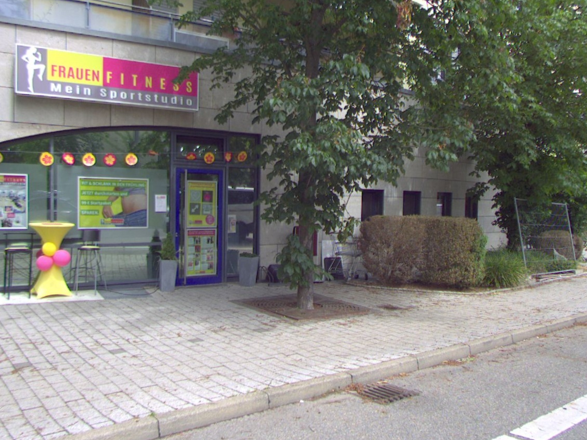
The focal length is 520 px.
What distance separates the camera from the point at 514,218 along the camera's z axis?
13393mm

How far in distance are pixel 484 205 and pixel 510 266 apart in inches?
193

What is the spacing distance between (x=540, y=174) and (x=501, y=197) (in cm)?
107

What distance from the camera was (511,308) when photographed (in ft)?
28.6

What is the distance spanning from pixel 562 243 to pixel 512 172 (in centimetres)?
528

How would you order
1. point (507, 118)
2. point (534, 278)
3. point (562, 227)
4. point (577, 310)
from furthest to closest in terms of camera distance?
point (562, 227) > point (534, 278) > point (507, 118) > point (577, 310)

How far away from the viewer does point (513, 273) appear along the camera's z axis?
11211mm

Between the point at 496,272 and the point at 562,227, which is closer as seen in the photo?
the point at 496,272

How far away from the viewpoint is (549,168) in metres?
12.7

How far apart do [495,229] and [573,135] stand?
471cm

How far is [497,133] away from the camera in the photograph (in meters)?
12.9

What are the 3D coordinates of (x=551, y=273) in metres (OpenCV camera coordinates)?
(6.84, 1.27, 12.71)

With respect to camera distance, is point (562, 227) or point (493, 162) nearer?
point (493, 162)

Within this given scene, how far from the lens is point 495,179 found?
40.3 feet

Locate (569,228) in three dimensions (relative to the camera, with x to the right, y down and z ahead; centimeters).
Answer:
(967, 25, 1684)

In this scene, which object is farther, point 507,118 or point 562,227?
point 562,227

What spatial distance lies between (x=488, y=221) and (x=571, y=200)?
269cm

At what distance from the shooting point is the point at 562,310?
8.47 meters

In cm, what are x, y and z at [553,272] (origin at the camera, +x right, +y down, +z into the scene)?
(749, 136, 1380)

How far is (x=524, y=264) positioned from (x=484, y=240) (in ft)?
13.4

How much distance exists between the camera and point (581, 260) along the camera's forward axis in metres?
17.7

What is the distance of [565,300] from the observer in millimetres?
9723

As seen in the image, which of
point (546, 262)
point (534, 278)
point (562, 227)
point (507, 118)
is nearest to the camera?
point (507, 118)
